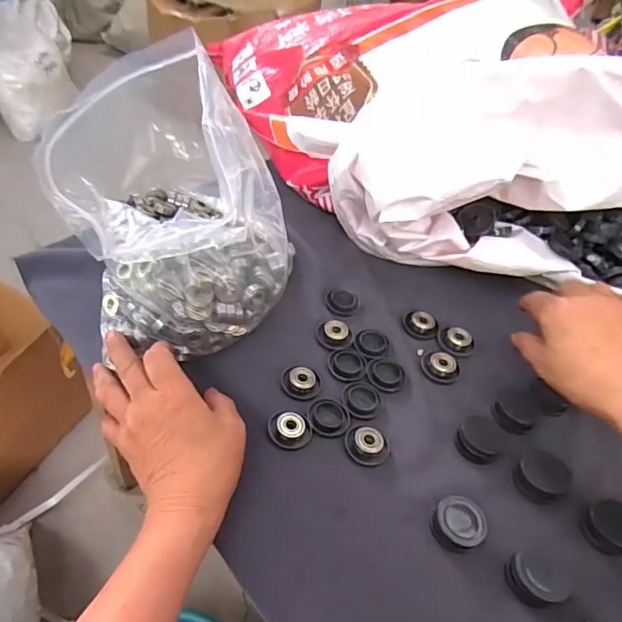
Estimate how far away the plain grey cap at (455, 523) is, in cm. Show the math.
Endpoints: (430, 525), (487, 525)
Physical span: about 3.9 cm
Apparent span = 487 - 430 = 57 px
Focal length: about 500 px
Depth = focal length * physical span / apparent span = 500 * 3.9 / 57 = 34.2 cm
